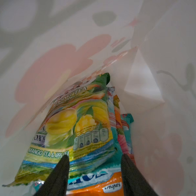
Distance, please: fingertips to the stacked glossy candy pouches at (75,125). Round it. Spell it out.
two inches
